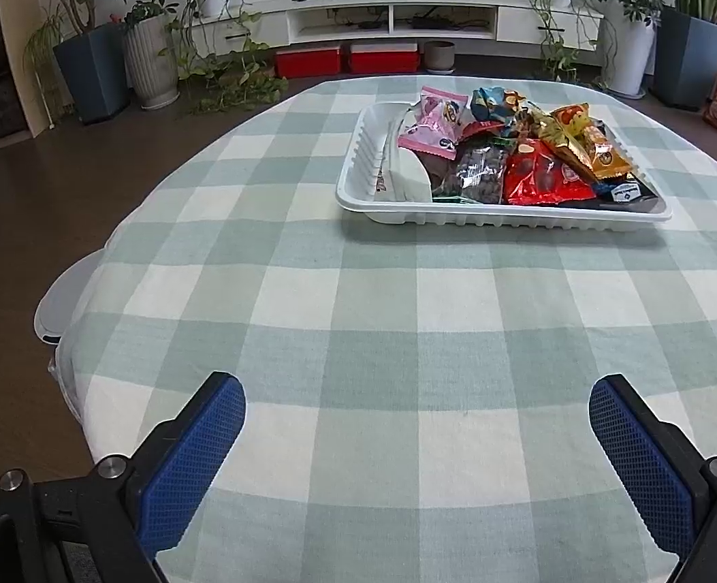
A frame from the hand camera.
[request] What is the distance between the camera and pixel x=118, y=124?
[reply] 1907 millimeters
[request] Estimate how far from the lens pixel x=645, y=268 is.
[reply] 264 millimeters
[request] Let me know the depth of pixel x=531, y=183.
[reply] 288 millimeters
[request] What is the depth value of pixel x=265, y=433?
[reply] 212 millimeters
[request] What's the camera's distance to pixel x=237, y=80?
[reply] 1778 millimeters
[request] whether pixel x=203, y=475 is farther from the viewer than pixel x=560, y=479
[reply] nope
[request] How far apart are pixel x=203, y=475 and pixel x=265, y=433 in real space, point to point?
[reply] 128 millimeters
